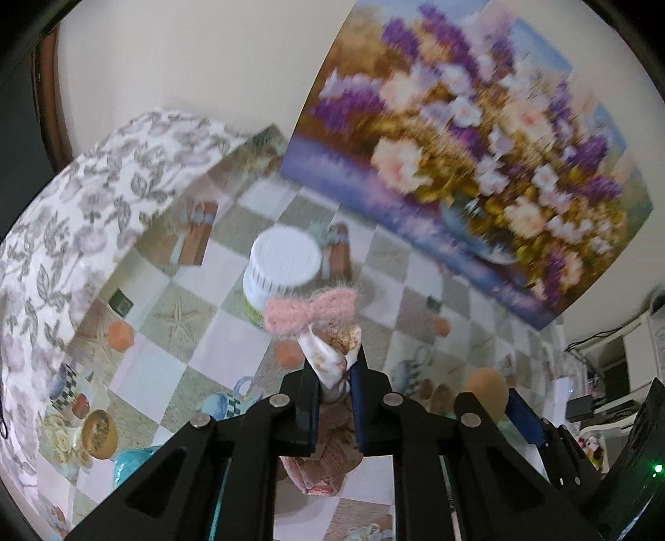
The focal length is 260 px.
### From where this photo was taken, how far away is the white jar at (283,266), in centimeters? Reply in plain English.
The depth of the white jar at (283,266) is 16.9 cm.

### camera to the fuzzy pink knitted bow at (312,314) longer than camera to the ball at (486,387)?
no

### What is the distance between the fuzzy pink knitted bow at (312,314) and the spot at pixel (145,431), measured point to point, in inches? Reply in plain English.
The 3D distance between the fuzzy pink knitted bow at (312,314) and the spot at pixel (145,431) comes to 8.3 in.

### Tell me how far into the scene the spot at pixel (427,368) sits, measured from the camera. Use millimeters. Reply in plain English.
Along the camera's viewing axis, the spot at pixel (427,368) is 285 mm out.

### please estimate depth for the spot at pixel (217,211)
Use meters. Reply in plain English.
Looking through the camera, the spot at pixel (217,211) is about 0.286 m away.

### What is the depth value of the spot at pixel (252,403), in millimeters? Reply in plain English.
The spot at pixel (252,403) lies at roughly 211 mm from the camera.

